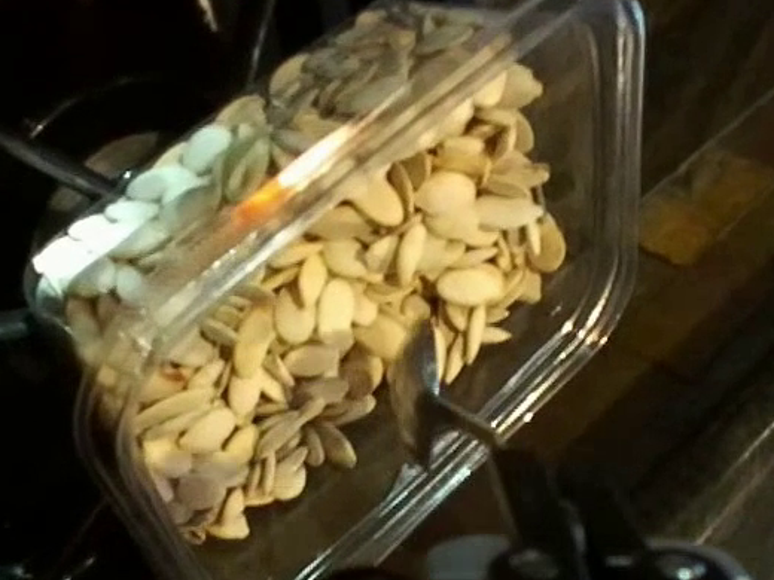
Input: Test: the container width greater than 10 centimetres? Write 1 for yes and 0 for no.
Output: 1
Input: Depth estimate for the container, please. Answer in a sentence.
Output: It's roughly 25.8 centimetres from the lens.
